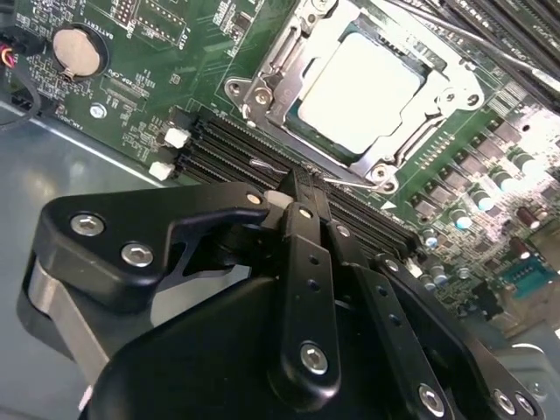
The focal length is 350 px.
From the camera, how far is the spot at pixel <424, 271>? Reply in plain English. The spot at pixel <424, 271> has a depth from the camera of 21.7 centimeters.
does the spot at pixel <422, 242> exceed 30 centimeters in distance from the camera no
what depth is the spot at pixel <160, 138> at
Reply in plain English. The z-distance from the camera to the spot at pixel <160, 138> is 17.7 centimeters.
how much behind the spot at pixel <96, 226> is the spot at pixel <160, 162>
Reply in plain English. The depth offset of the spot at pixel <160, 162> relative to the spot at pixel <96, 226> is 9.7 centimeters.
So is the spot at pixel <220, 381> further from the camera than 10 centimeters, would you say? no
Checking: how far is the spot at pixel <184, 213> from my camera right now? Reply in plain English. The spot at pixel <184, 213> has a depth from the camera of 8.8 centimeters.
